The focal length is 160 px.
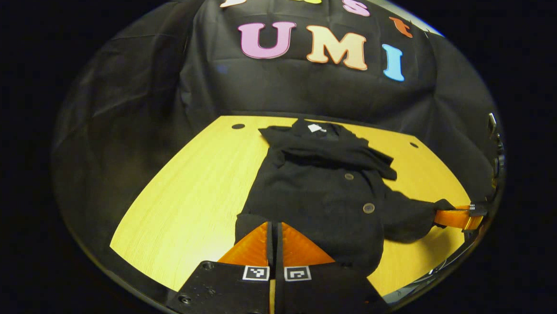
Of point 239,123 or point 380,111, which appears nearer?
point 239,123

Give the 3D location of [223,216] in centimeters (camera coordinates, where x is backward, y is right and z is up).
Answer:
(-21.6, -8.9, -10.9)

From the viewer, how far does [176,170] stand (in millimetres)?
304

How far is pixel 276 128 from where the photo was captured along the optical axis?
0.493 meters

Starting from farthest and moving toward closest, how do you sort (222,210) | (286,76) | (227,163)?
(286,76), (227,163), (222,210)

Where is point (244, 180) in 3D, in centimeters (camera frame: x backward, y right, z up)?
(-29.3, -6.8, -5.4)

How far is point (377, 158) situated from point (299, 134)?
0.800ft

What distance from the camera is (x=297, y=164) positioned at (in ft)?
1.052

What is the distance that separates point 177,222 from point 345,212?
277 mm

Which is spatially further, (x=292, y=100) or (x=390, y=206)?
(x=292, y=100)

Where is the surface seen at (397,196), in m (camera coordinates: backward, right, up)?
(-0.216, 0.230, -0.083)

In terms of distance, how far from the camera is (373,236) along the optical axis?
0.159 metres

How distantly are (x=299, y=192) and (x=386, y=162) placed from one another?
236 millimetres

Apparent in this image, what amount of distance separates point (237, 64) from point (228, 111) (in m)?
0.316

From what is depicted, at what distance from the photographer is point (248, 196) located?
9.69 inches

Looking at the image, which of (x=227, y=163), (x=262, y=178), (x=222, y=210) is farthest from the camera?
(x=227, y=163)

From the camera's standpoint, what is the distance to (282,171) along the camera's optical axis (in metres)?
0.295

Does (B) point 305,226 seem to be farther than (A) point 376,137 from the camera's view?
No

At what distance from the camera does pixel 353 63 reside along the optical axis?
0.576m

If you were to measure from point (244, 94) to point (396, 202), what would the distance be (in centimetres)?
82.9

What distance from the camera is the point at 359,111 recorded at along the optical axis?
2.436 ft

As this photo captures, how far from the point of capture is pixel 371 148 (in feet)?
1.060

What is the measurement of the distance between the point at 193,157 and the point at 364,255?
16.86 inches
